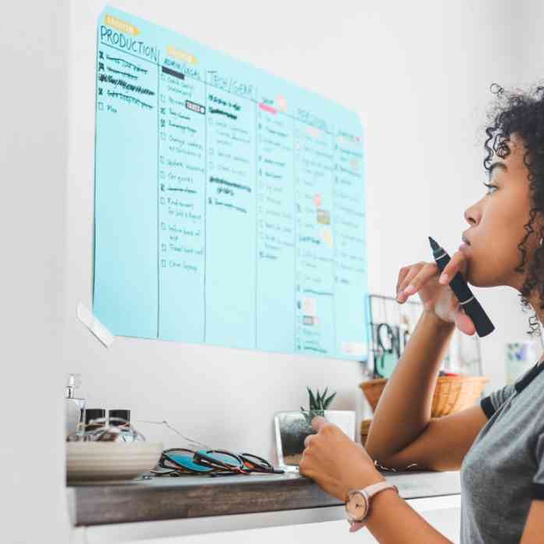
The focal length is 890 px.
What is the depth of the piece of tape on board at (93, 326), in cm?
138.7
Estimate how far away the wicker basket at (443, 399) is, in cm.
179.1
